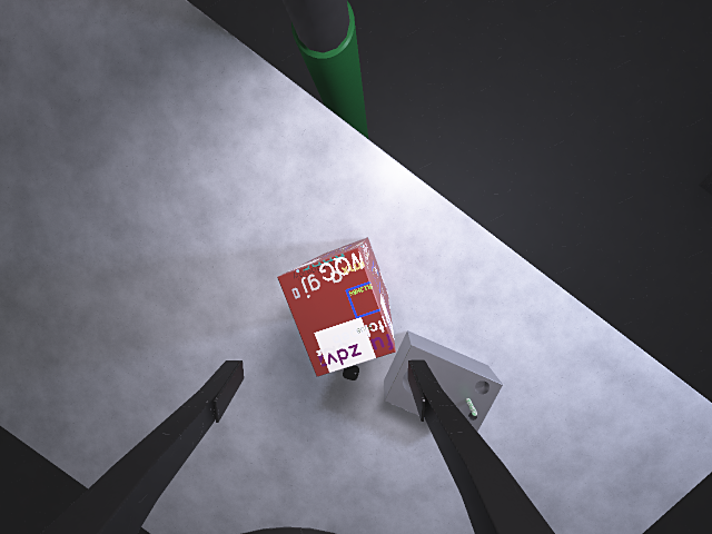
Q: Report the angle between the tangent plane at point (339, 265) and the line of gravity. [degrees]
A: 90
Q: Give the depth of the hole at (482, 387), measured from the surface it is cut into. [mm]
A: 17
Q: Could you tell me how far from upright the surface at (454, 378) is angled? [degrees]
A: 90
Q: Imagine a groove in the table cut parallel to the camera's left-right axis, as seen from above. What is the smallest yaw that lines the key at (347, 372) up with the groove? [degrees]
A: 15
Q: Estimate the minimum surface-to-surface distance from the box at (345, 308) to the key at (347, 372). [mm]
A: 99
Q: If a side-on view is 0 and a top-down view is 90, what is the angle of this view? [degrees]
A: 81
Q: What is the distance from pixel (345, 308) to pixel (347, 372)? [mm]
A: 294
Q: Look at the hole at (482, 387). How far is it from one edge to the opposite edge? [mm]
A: 21
